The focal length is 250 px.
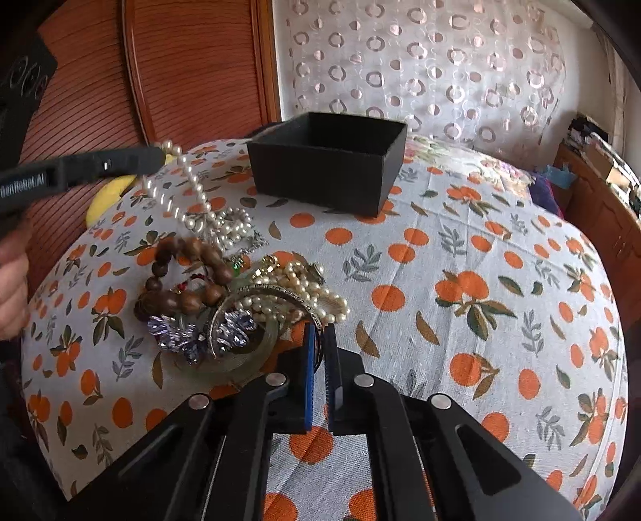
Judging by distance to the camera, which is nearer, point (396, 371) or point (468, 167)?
point (396, 371)

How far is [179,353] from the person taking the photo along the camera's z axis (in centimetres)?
13.0

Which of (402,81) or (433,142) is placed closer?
(433,142)

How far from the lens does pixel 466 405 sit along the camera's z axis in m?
0.102

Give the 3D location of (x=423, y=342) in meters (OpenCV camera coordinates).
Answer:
(0.060, 0.042, 0.130)

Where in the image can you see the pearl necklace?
(199, 189)

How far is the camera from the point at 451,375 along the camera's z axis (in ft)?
0.377

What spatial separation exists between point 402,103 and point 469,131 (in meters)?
0.585

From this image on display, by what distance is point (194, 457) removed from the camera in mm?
44

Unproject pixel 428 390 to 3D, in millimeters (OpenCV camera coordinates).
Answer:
(58, 64, 111)

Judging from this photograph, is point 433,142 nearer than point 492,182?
No

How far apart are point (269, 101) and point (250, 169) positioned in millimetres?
1190

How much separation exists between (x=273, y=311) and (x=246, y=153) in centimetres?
29.1

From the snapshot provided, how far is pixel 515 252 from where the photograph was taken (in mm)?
173

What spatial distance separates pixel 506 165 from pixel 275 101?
1.978 metres

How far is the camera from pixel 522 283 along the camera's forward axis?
0.494 feet

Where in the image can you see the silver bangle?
(281,295)

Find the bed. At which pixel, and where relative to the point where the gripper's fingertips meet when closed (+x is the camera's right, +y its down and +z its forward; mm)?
(461,281), offset (101, -29, 28)

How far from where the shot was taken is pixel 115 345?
0.131 meters

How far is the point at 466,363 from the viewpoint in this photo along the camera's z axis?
0.118 m
